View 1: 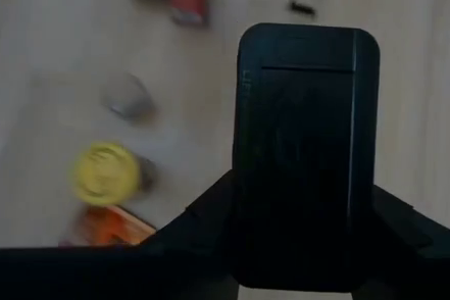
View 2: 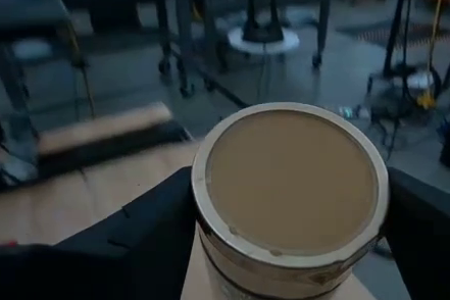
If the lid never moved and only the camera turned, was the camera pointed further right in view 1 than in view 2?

yes

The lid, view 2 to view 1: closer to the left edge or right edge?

left edge

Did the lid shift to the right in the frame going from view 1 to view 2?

yes

